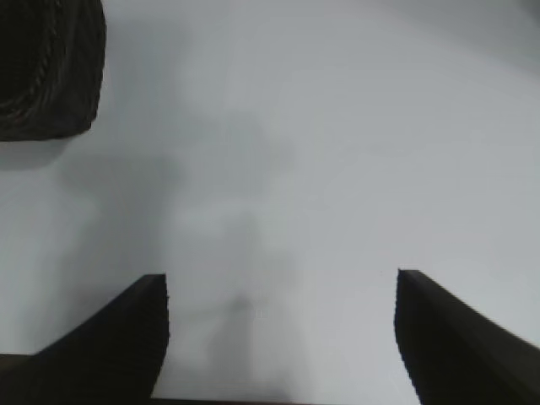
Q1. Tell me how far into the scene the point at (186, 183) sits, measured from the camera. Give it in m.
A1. approximately 0.346 meters

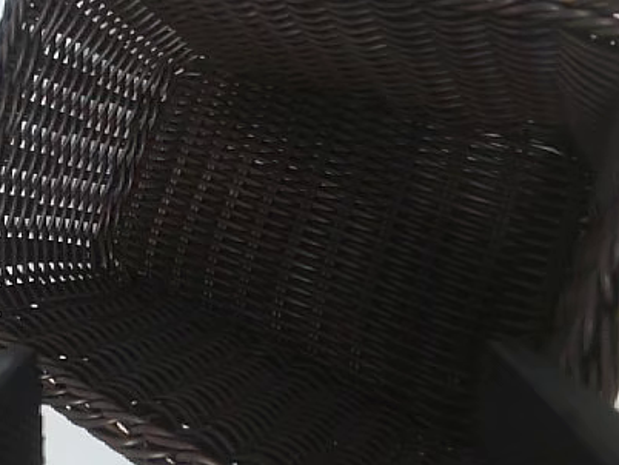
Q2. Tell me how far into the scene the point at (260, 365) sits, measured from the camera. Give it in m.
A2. approximately 0.344 meters

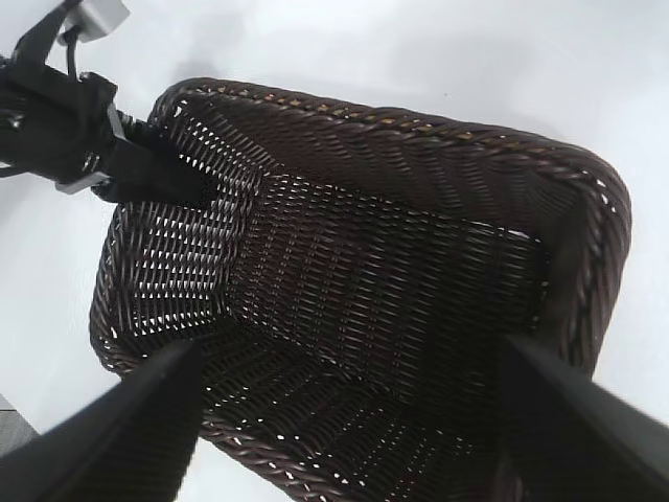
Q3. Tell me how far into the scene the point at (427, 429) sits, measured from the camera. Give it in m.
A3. approximately 0.309 meters

